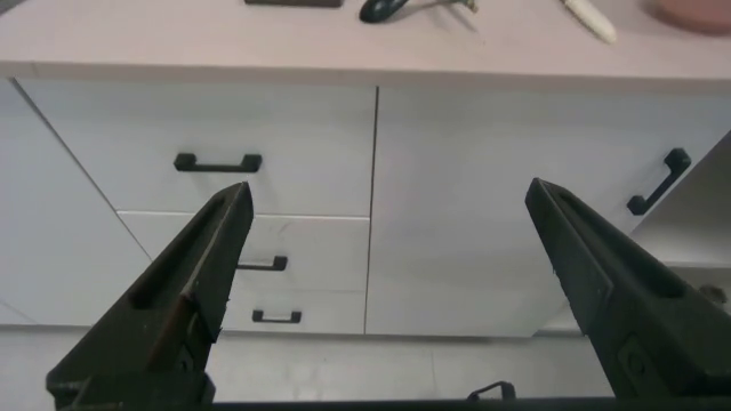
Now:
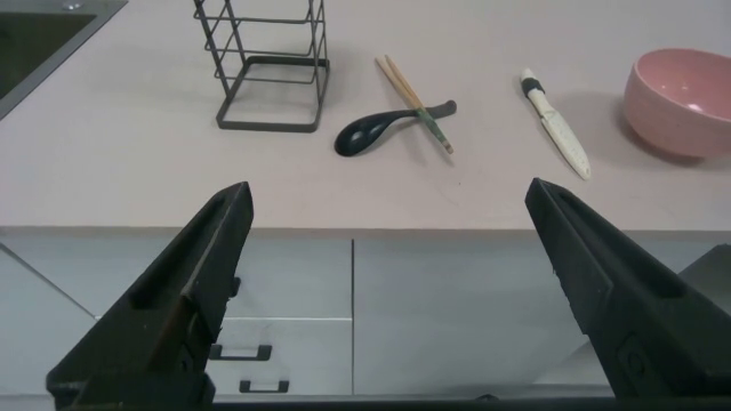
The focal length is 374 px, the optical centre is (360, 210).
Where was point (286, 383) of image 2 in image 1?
[298, 314]
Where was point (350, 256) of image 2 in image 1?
[373, 117]
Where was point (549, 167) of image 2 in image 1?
[574, 37]
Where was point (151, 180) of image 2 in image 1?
[181, 31]
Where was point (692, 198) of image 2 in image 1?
[721, 61]
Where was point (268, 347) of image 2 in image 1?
[284, 259]
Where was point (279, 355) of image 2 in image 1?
[294, 272]
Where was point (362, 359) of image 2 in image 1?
[377, 282]
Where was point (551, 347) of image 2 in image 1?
hidden
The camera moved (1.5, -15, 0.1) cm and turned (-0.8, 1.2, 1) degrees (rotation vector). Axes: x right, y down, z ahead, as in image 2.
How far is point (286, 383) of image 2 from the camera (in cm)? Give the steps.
Same point in image 1: (298, 314)
Lens distortion: small
Corrected for the turn = (298, 314) rotated by (0.8, -1.2, -1) degrees = (292, 310)
Shift in y = 310 - 383 = -73 px
Pixels from centre = 310 - 210 = 100 px
Depth = (focal length * move down - pixels from centre * move ahead) / shift = (374 * (-15) - 100 * 0.1) / (-73) = (-5610 - 10) / (-73) = -5620 / (-73) = 77.0 cm
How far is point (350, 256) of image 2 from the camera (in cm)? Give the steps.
Same point in image 1: (373, 117)
Lens distortion: small
Corrected for the turn = (373, 117) rotated by (0.8, -1.2, -1) degrees = (364, 111)
Shift in y = 111 - 256 = -145 px
Pixels from centre = 111 - 210 = -99 px
Depth = (focal length * move down - pixels from centre * move ahead) / shift = (374 * (-15) - (-99) * 0.1) / (-145) = (-5610 - (-9.9)) / (-145) = -5600.1 / (-145) = 38.6 cm
